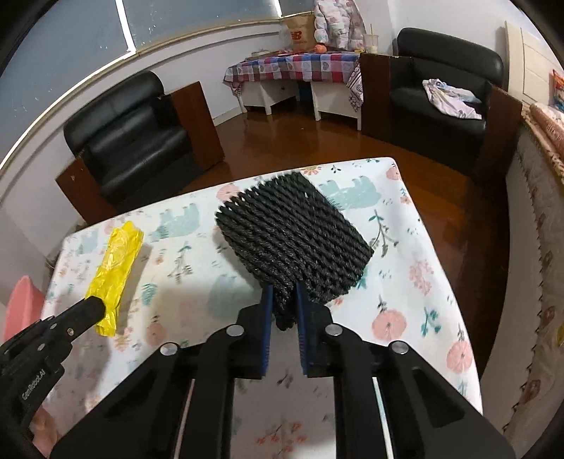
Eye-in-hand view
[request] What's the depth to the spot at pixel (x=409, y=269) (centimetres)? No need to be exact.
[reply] 13
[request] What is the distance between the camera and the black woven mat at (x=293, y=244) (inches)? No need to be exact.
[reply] 5
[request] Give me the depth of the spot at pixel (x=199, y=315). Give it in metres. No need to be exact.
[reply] 0.15
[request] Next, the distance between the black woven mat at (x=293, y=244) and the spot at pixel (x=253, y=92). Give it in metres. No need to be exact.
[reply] 2.01
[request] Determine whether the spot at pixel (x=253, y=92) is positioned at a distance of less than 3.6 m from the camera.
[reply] Yes.
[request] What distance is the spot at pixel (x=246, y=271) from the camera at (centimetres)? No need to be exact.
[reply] 16
